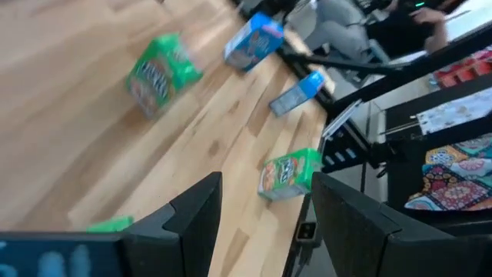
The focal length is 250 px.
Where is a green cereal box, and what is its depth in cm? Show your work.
Position in the image: (287, 171)
Endpoints: (283, 156), (296, 195)
Apparent size = √((296 − 283)² + (195 − 156)²) = 41 px
Actual size ≈ 8.3 cm
Distance from the camera = focal length × actual size / apparent size = 250 × 8.3 / 41 = 50.6 cm
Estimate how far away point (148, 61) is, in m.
0.346
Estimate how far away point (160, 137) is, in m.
0.412
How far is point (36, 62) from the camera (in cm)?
33.3
